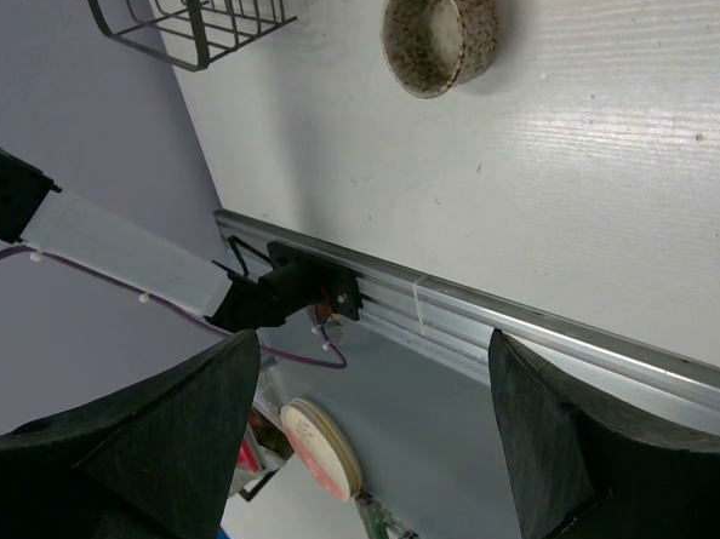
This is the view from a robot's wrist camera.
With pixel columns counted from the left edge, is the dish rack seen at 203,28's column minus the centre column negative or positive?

negative

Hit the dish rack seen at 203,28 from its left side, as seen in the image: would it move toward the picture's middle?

yes

